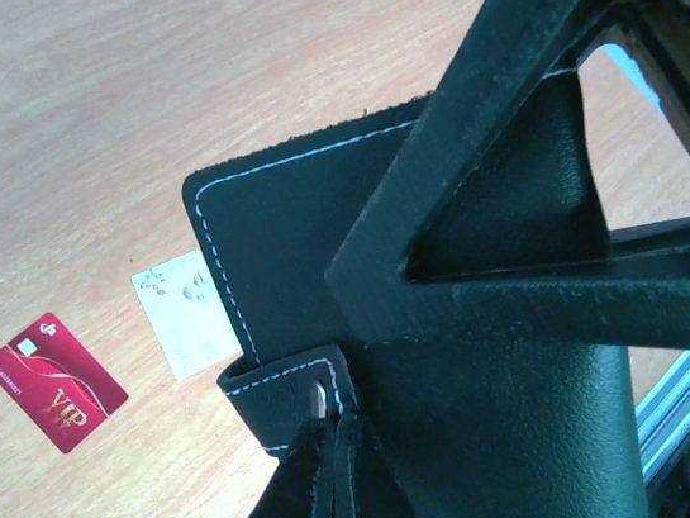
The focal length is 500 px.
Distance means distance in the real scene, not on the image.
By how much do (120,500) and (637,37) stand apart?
0.367 m

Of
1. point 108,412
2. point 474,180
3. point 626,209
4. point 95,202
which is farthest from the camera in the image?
point 626,209

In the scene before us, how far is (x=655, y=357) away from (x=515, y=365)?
454 mm

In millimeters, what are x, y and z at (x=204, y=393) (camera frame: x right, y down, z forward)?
(-101, 97, 352)

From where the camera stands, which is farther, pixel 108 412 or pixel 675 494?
pixel 675 494

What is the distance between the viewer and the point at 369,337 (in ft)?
0.273

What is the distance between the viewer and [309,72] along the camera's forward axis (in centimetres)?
45.2

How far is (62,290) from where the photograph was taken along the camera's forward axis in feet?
1.147

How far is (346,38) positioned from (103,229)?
11.10 inches

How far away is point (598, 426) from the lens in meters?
0.076

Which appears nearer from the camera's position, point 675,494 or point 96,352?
point 96,352

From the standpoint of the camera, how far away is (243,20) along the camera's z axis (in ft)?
1.483

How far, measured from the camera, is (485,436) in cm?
8.2

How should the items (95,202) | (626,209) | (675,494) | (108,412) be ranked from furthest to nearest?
(626,209)
(675,494)
(95,202)
(108,412)

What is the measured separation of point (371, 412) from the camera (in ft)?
0.297

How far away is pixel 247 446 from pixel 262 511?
0.312 meters

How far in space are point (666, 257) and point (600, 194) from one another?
471 mm

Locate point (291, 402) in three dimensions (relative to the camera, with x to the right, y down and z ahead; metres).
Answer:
(-0.010, 0.028, 0.097)

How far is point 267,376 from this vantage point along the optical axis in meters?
0.098

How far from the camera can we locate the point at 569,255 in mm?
75

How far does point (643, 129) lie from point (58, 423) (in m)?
0.598

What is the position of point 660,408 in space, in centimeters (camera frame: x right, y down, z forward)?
(27.6, 13.1, 43.5)

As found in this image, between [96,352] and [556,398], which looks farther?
[96,352]
